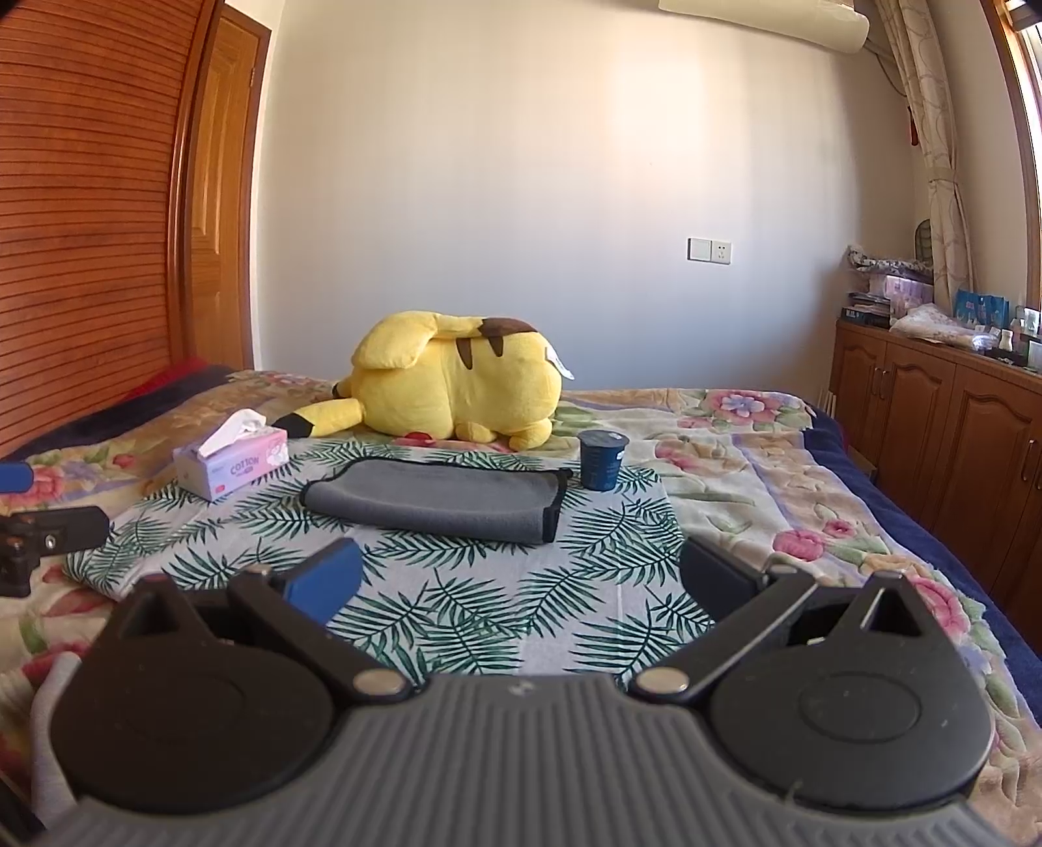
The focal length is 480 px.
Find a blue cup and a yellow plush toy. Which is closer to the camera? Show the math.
Blue cup: pixel (602, 448), depth ≈ 60.5 cm
Yellow plush toy: pixel (436, 374), depth ≈ 82.2 cm
Comparison: 60.5 < 82.2
Closer: blue cup
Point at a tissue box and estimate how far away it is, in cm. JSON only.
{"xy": [211, 477], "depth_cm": 50.8}
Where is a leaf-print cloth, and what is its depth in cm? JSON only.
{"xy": [598, 598], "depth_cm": 40.8}
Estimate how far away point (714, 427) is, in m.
0.948
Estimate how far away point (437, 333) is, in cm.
83.8
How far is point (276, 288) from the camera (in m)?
1.886
